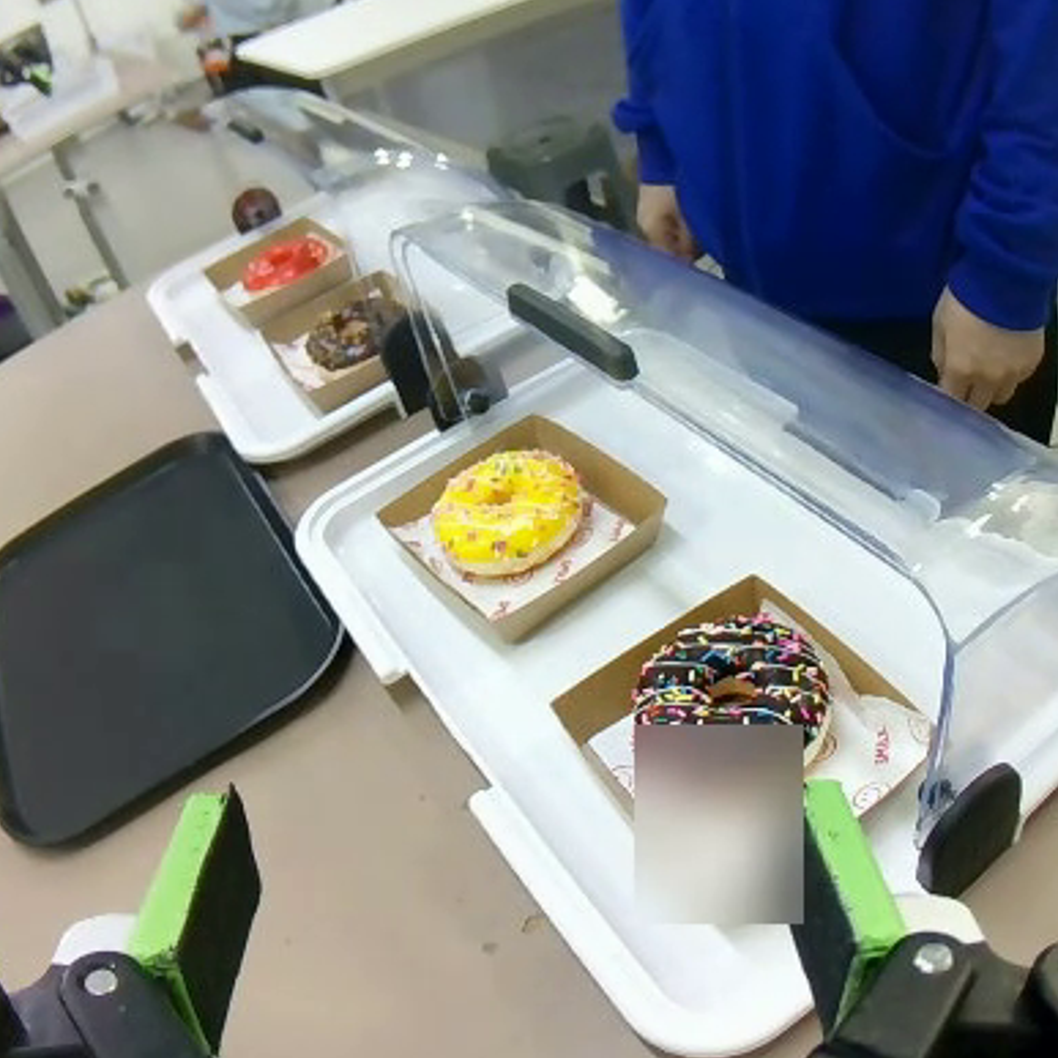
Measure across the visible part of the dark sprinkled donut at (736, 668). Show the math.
True size ~ 9.1 cm
Opposite edges: (643, 662), (830, 681)
Size in the image = sqrt((830 - 643)**2 + (681 - 662)**2) = 188 px
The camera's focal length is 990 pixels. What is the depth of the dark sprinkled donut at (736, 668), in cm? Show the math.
Distance from the camera = focal length * true size / size in the image = 990 * 9.1 / 188 = 47.9 cm
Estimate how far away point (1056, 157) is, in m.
0.528
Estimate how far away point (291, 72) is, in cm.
178.3
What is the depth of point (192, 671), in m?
0.595
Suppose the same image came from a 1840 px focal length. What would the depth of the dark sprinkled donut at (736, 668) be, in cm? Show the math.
Distance from the camera = focal length * true size / size in the image = 1840 * 9.1 / 188 = 89.1 cm
